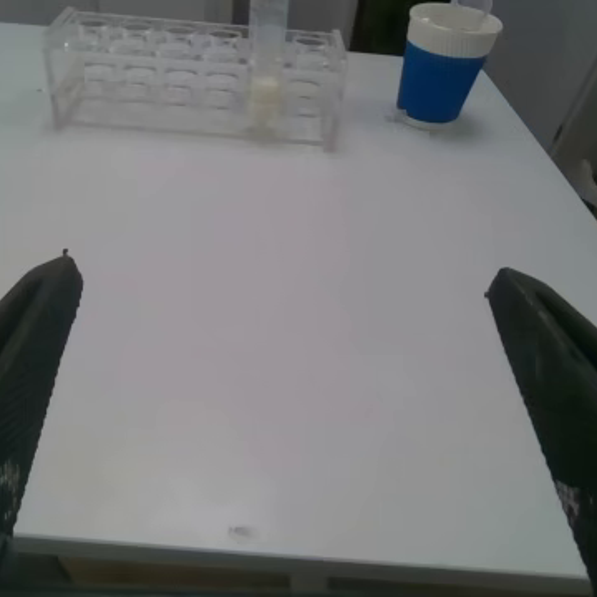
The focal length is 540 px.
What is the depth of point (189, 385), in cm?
27.3
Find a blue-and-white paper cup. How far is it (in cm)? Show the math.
Pixel: (448, 43)
Edges: (403, 61), (478, 71)
Span in the image = √((478 - 403)² + (71 - 61)²) = 76 px
Physical span ≈ 6.4 cm
Depth = focal length × physical span / span in the image = 540 × 6.4 / 76 = 45.5 cm
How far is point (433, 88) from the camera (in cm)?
46.7
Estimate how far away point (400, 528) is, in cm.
22.7
